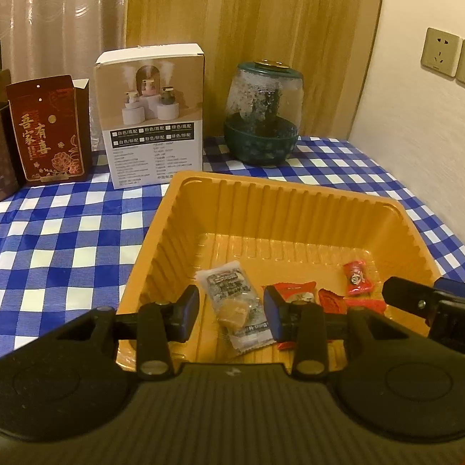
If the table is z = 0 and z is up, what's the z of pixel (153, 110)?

approximately 4.3 inches

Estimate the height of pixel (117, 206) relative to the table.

approximately 0.0 inches

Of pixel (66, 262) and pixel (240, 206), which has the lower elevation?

pixel (66, 262)

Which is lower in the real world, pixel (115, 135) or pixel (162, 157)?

pixel (162, 157)

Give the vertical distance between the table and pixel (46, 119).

approximately 4.4 inches

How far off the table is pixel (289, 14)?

approximately 10.5 inches

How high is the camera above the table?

approximately 8.4 inches

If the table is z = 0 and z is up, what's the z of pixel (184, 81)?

approximately 5.8 inches

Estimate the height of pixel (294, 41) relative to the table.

approximately 8.4 inches

